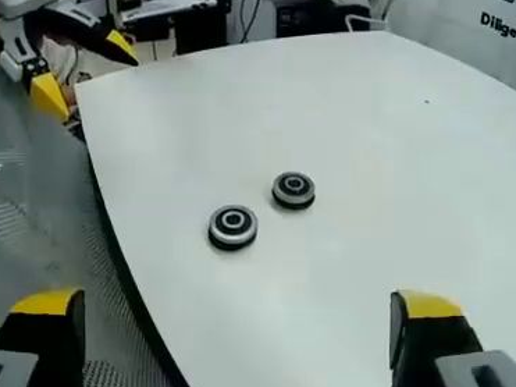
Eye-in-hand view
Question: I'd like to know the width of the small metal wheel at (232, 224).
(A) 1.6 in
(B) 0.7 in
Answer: (A)

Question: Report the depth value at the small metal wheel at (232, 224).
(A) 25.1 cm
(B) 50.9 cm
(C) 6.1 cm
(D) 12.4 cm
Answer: (A)

